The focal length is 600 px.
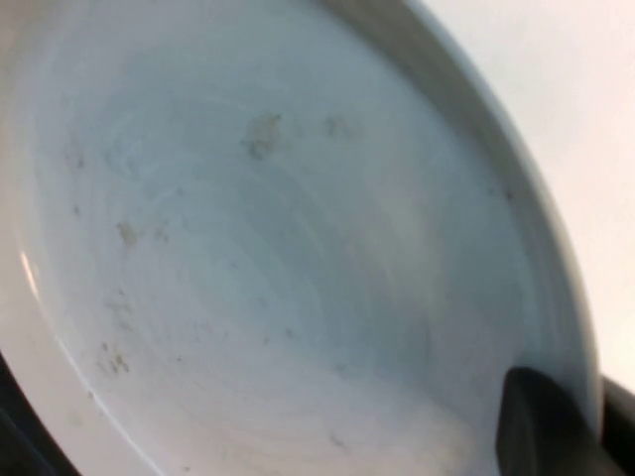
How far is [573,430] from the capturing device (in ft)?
0.29

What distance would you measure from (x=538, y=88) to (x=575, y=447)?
6.14 inches

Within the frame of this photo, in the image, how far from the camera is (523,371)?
11.0 cm

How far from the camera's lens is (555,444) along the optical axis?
86mm

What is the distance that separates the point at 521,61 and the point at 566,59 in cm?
1.4

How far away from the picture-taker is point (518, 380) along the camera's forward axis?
0.11 meters

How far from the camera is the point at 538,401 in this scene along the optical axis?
0.321 feet

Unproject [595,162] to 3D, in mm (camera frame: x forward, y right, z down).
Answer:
(211, 100, -29)

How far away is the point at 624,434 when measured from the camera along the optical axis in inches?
3.62

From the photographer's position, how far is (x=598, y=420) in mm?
96

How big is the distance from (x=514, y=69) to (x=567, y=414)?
5.87 inches

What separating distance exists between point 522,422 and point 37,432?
13.52 inches

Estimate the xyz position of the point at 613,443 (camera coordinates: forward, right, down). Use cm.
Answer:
(9.4, 4.7, 3.1)

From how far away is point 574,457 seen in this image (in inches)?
3.23

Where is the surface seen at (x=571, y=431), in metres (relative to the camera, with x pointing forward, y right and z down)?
(0.089, 0.038, 0.027)

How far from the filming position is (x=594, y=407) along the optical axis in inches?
3.87
